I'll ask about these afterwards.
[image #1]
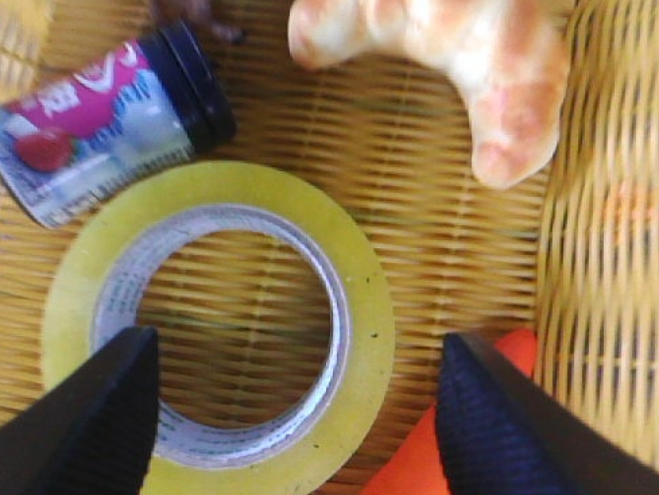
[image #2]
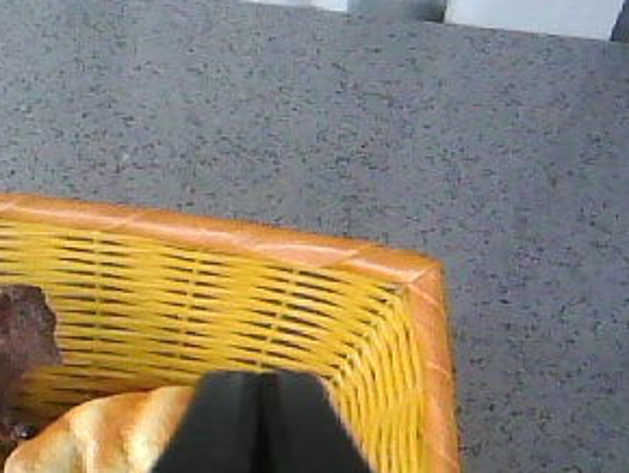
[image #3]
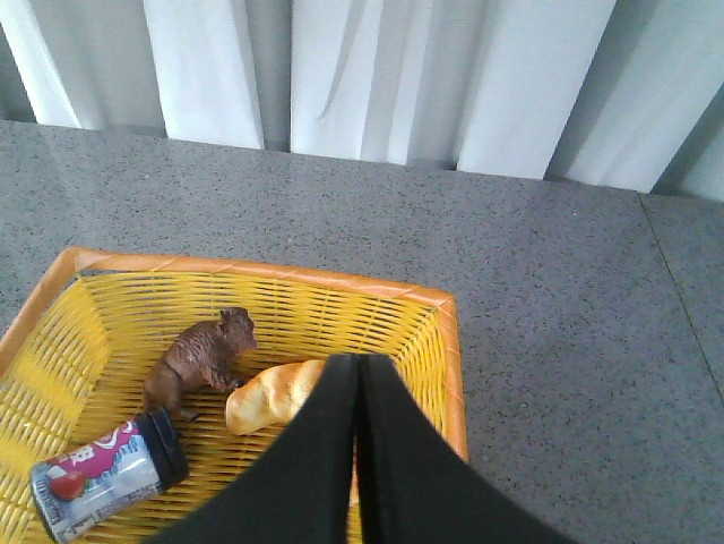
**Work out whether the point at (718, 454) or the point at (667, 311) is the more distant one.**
The point at (667, 311)

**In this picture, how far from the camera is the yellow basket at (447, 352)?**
Approximately 39 cm

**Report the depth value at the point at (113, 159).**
Approximately 56 cm

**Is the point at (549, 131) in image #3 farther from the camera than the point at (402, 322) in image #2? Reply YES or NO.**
YES

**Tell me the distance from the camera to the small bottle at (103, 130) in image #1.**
Approximately 22 cm

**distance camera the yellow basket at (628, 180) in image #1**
Approximately 24 cm

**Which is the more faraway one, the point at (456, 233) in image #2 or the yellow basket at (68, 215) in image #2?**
The point at (456, 233) in image #2

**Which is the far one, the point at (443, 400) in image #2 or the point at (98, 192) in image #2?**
The point at (98, 192) in image #2

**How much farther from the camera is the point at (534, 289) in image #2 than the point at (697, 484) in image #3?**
9 cm

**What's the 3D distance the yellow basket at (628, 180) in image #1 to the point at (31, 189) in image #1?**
Approximately 21 cm

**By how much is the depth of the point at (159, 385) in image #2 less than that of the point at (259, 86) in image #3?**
13 cm

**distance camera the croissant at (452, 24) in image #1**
Approximately 24 cm

